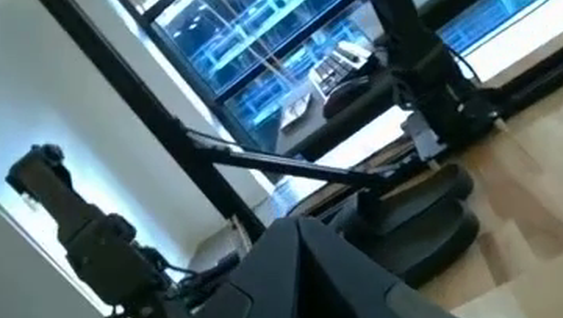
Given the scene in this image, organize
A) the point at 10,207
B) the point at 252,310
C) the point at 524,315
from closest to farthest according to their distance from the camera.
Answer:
the point at 252,310 < the point at 524,315 < the point at 10,207

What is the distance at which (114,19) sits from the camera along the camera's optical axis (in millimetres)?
3513

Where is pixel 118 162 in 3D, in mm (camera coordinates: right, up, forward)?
(-1149, -21, 3494)

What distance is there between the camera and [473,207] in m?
0.626

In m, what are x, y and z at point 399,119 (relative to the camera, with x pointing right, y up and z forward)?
(0.234, 0.078, 1.025)

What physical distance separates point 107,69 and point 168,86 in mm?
2959

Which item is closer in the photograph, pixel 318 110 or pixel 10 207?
pixel 318 110

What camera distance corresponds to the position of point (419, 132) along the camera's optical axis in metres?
0.850

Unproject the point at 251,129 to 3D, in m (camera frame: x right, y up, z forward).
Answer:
(-0.236, 0.227, 3.846)

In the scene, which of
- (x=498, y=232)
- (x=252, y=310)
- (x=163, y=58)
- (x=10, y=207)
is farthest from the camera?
(x=163, y=58)

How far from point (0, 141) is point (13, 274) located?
788 millimetres

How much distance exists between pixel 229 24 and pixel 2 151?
1.739m

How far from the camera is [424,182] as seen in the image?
27.56 inches

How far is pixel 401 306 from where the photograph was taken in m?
0.068

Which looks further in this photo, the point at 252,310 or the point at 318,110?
the point at 318,110

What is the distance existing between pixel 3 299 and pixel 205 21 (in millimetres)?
2230

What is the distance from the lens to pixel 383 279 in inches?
3.02

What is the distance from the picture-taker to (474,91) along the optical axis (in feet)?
2.513

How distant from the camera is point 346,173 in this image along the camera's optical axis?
81.8 centimetres

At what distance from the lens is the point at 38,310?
2.766 meters

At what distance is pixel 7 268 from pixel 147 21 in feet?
6.356

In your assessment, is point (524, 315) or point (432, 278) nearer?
point (524, 315)

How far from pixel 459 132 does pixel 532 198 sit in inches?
8.00
